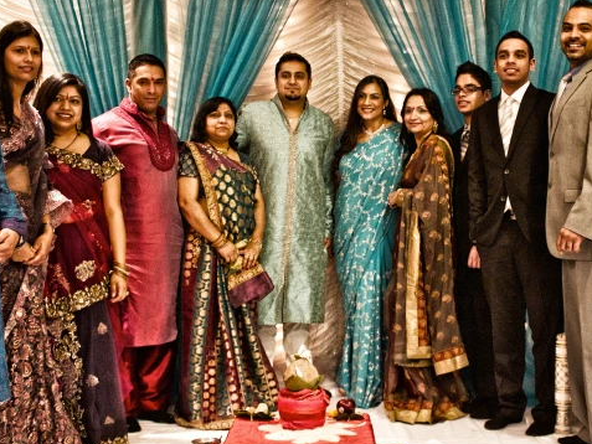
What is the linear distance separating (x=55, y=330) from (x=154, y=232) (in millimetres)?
766

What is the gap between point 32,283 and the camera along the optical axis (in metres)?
2.92

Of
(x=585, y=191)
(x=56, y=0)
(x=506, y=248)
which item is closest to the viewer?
(x=585, y=191)

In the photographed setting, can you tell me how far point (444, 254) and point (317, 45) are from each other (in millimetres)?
1554

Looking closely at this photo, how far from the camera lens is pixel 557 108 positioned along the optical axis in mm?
3131

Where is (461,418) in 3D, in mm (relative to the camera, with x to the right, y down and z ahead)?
(774, 921, 3700)

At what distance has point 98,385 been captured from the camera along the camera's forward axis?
3.16 meters

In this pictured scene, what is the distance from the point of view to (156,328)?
3.68 metres

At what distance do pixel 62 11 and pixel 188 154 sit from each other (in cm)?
104

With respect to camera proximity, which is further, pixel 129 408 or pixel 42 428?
pixel 129 408

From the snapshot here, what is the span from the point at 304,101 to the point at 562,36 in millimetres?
1440

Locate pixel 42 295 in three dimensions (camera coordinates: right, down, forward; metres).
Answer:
(-0.92, 0.27, 2.98)

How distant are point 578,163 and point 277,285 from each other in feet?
5.34

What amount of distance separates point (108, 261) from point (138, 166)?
1.59ft

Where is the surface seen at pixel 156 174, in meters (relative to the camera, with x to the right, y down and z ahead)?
(-0.63, -0.22, 3.68)

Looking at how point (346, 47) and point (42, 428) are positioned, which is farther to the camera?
point (346, 47)

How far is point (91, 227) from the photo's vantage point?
128 inches

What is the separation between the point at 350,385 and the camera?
3.95m

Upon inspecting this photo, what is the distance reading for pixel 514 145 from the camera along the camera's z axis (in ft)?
11.1

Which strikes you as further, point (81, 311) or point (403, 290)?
point (403, 290)

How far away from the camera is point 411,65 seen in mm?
4268

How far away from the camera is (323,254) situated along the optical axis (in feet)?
13.2

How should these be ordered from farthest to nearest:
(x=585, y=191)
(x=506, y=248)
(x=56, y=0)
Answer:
(x=56, y=0)
(x=506, y=248)
(x=585, y=191)
